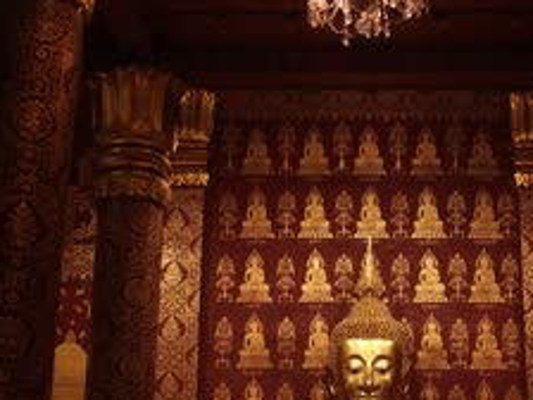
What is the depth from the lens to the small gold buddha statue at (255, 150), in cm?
1044.5
